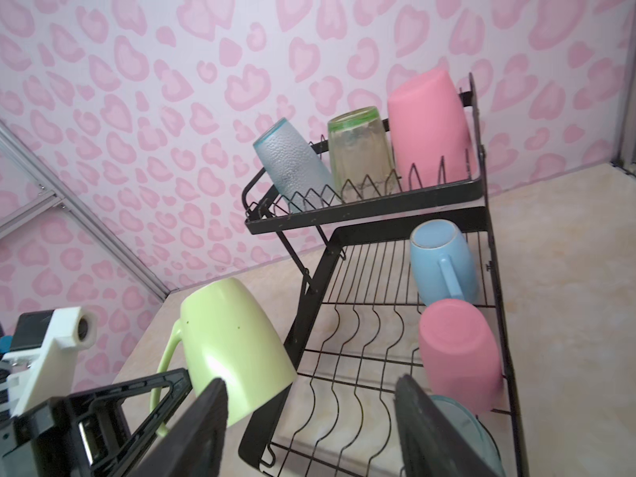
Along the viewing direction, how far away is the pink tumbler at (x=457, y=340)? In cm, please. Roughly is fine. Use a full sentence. In camera coordinates, the pink tumbler at (x=457, y=340) has a depth of 25 cm.
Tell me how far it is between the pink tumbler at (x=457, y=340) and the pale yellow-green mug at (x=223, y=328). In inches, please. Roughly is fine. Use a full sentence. The pale yellow-green mug at (x=223, y=328) lies at a distance from the pink tumbler at (x=457, y=340) of about 8 in.
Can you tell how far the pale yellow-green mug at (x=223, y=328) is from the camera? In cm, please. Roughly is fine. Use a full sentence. The estimated depth of the pale yellow-green mug at (x=223, y=328) from the camera is 22 cm.
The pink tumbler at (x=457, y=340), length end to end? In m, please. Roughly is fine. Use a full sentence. End to end, the pink tumbler at (x=457, y=340) spans about 0.12 m.
